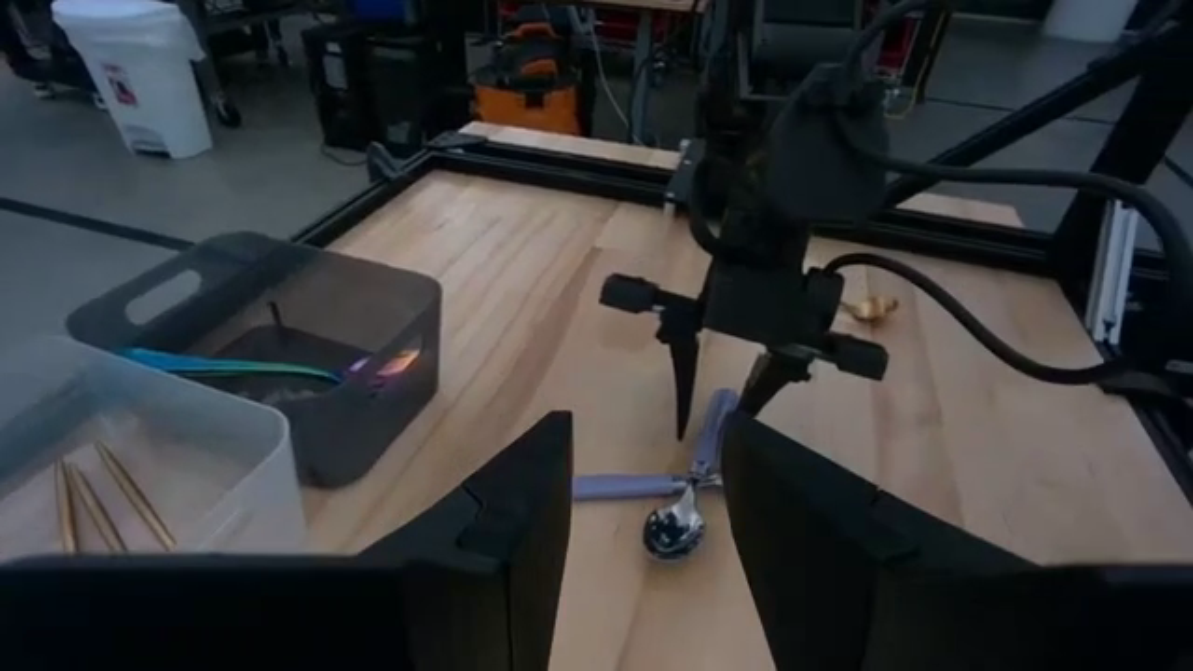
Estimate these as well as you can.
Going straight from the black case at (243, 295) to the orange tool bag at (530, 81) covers 229.5 centimeters.
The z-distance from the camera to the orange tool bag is 251.3 centimeters.
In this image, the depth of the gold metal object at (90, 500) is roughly 35.1 centimeters.
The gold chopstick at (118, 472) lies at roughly 36.5 centimeters from the camera.
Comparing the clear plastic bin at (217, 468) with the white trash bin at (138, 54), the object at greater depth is the white trash bin.
